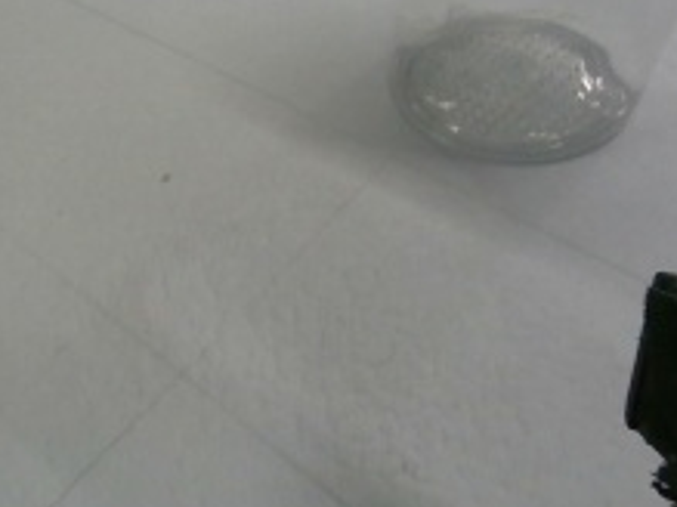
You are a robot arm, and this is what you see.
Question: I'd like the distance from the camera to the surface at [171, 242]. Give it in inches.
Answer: around 7.5 in

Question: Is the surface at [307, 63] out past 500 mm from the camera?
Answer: no

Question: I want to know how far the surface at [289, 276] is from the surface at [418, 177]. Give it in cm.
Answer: around 5.2 cm

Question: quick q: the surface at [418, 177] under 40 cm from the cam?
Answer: yes

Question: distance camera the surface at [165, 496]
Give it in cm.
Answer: around 14.9 cm

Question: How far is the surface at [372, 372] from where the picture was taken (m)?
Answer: around 0.169 m

